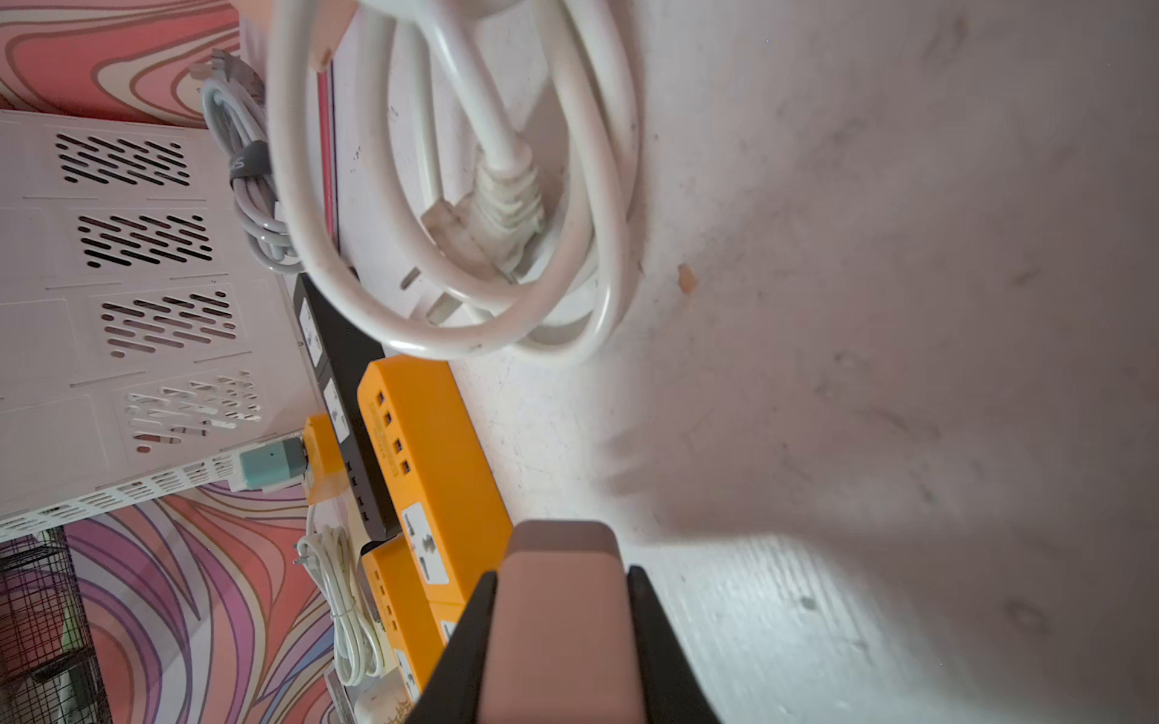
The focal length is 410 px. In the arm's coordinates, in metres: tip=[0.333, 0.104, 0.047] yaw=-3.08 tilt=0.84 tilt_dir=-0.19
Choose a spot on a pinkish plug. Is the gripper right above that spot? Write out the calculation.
Pinkish plug: pixel (561, 615)
Spot straight below the gripper: (655, 522)
Offset right in the image ≈ 0.014 m (measured in the arm's xy plane; from this camera angle, the point appears left of the landing spot)
Offset up in the image ≈ 0.014 m (measured in the arm's xy plane; from this camera angle, the point appears below the landing spot)
Image right, in the arm's axes = (cos(yaw), sin(yaw)) = (cos(-3.08), sin(-3.08)) = (-0.998, -0.062)
Image up, in the arm's axes = (-sin(yaw), cos(yaw)) = (0.062, -0.998)
Move = offset right × image right + offset up × image up = 0.014 × (-0.998, -0.062) + 0.014 × (0.062, -0.998) = (-0.013, -0.015) m
Goal = tip + move = (0.333, 0.104) + (-0.013, -0.015) = (0.320, 0.089) m
Distance to move = √((-0.013)² + (-0.015)²) = 0.01985 m
Lined up (within 0.02 m)? 0.01985 < 0.02, so yes
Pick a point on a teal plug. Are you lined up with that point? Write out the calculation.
Teal plug: pixel (272, 468)
Spot straight below the gripper: (655, 522)
Offset right in the image ≈ -0.347 m
Offset up in the image ≈ -0.108 m (measured in the arm's xy plane; from this camera angle, the point appears above the landing spot)
Image right, in the arm's axes = (cos(yaw), sin(yaw)) = (cos(-3.08), sin(-3.08)) = (-0.998, -0.062)
Image up, in the arm's axes = (-sin(yaw), cos(yaw)) = (0.062, -0.998)
Move = offset right × image right + offset up × image up = -0.347 × (-0.998, -0.062) + (-0.108) × (0.062, -0.998) = (0.340, 0.129) m
Goal = tip + move = (0.333, 0.104) + (0.340, 0.129) = (0.673, 0.233) m
Distance to move = √(0.340² + 0.129²) = 0.364 m
Lined up (within 0.02 m)? 0.364 ≥ 0.02, so no
